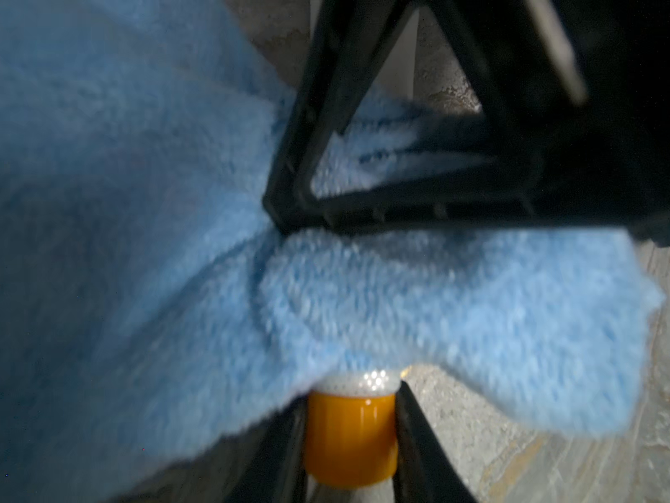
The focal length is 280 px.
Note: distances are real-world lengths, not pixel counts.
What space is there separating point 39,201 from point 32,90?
2.4 centimetres

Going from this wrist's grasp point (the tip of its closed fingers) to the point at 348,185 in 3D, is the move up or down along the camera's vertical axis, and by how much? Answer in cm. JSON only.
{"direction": "up", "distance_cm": 6.3}

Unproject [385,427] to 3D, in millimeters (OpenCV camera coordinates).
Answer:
(15, 47, 80)

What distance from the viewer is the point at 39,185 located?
7.1 centimetres

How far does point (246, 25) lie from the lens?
0.381 ft

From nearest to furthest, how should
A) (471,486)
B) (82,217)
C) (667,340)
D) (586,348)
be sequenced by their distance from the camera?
1. (586,348)
2. (82,217)
3. (471,486)
4. (667,340)

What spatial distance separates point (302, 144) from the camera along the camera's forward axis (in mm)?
65

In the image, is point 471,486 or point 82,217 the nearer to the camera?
point 82,217

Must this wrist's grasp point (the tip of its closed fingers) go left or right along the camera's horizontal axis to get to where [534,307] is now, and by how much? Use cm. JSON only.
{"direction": "right", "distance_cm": 3.1}

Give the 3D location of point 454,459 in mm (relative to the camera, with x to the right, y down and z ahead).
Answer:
(45, 74, 105)

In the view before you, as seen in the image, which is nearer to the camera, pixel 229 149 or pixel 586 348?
pixel 586 348

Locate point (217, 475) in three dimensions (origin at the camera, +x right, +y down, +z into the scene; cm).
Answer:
(-3.7, 6.7, 9.5)

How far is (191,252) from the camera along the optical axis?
0.07 metres

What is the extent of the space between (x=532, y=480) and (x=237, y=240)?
140mm

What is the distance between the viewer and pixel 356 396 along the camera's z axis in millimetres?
80

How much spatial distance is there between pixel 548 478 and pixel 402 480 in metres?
0.08

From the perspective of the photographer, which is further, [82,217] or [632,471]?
[632,471]

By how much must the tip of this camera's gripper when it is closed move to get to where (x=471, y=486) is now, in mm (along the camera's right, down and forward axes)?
(44, 35, 8)

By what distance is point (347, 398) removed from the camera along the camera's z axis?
8.0 cm

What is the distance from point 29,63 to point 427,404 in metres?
0.15

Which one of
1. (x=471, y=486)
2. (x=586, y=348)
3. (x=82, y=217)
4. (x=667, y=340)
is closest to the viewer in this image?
(x=586, y=348)

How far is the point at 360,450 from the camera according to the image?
0.255ft

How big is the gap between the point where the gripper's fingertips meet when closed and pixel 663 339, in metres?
0.16

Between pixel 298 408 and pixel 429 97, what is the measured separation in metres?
0.13

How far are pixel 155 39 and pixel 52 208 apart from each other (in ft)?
0.18

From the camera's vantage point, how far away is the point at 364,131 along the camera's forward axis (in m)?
0.08

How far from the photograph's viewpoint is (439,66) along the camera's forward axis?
12.9 centimetres
